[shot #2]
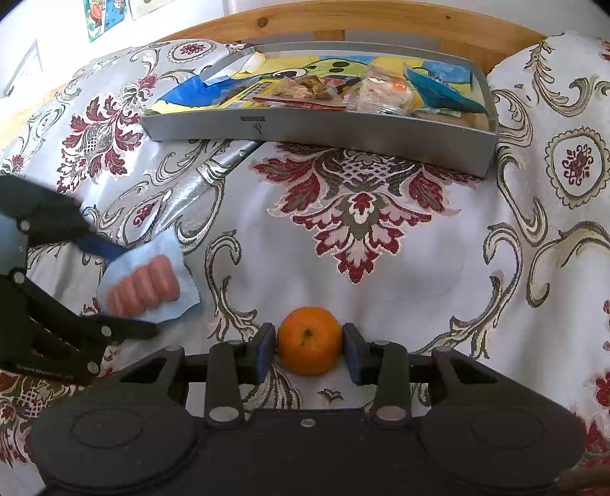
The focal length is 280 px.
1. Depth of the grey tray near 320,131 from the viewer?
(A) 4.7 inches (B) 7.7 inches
(B) 7.7 inches
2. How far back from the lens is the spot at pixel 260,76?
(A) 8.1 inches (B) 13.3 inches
(B) 13.3 inches
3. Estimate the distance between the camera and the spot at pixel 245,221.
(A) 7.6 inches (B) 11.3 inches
(A) 7.6 inches
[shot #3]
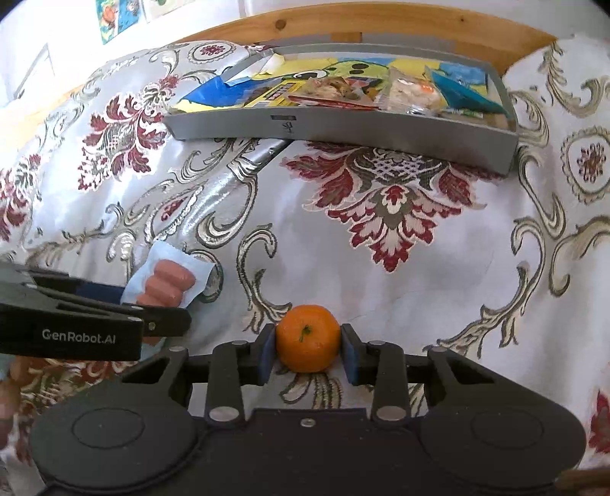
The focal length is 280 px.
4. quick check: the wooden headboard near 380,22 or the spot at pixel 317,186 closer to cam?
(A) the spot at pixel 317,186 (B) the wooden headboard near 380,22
(A) the spot at pixel 317,186
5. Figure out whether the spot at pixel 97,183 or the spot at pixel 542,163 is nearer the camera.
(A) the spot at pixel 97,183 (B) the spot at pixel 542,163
(B) the spot at pixel 542,163
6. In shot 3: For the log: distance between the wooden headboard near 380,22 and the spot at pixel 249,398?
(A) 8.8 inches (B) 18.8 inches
(B) 18.8 inches
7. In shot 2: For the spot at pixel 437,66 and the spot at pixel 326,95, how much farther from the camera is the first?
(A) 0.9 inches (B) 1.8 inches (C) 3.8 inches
(C) 3.8 inches
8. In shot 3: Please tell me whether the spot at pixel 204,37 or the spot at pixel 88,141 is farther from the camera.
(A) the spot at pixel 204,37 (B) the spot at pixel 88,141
(A) the spot at pixel 204,37
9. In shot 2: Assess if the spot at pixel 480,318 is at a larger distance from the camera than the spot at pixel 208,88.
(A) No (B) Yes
(A) No
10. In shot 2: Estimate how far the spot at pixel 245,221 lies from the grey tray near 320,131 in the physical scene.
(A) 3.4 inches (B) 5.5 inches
(A) 3.4 inches
